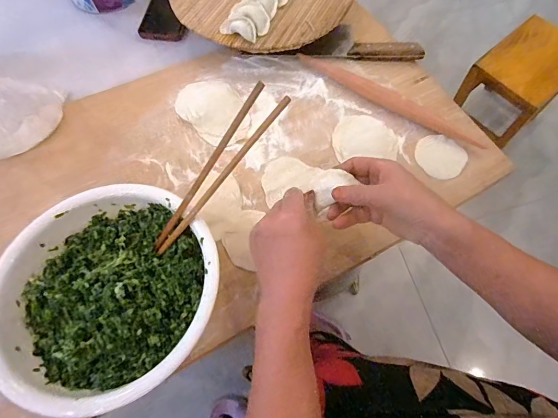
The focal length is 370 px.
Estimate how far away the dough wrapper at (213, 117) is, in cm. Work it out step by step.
Endpoints: (183, 88), (229, 127)
True size ≈ 9.1 cm
Size in pixels = sqrt((229 - 183)^2 + (127 - 88)^2) = 60 px
Depth = focal length * true size / size in pixels = 370 * 9.1 / 60 = 56.1 cm
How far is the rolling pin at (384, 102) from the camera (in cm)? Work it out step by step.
Endpoints: (299, 58), (485, 145)
True size ≈ 31.7 cm
Size in pixels = sqrt((485 - 299)^2 + (145 - 58)^2) = 205 px
Depth = focal length * true size / size in pixels = 370 * 31.7 / 205 = 57.2 cm
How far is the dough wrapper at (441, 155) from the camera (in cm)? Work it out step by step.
Endpoints: (414, 157), (468, 157)
True size ≈ 7.9 cm
Size in pixels = 468 - 414 = 54 px
Depth = focal length * true size / size in pixels = 370 * 7.9 / 54 = 54.1 cm
